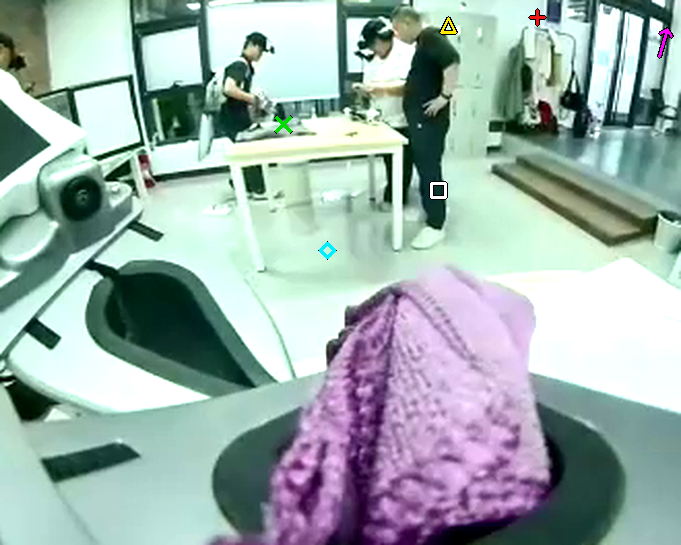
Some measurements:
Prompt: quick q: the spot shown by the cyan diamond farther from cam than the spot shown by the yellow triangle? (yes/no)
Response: no

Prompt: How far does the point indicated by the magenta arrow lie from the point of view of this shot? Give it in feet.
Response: It's 8.8 feet away.

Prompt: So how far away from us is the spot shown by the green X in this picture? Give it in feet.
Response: Around 6.8 feet.

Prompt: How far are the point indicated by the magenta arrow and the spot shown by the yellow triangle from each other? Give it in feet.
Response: Somewhere around 17.9 feet.

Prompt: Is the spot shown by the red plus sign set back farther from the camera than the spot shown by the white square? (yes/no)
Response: yes

